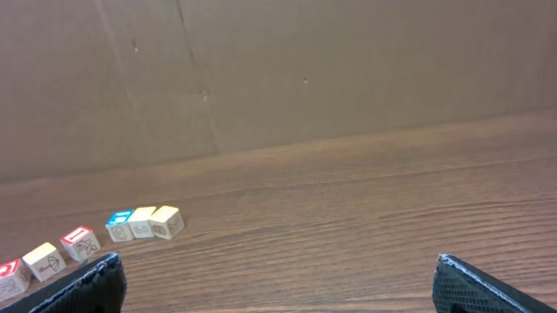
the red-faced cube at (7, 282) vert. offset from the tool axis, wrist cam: down 0.216 m
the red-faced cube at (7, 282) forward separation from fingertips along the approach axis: 0.198 m
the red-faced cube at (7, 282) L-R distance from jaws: left 0.314 m
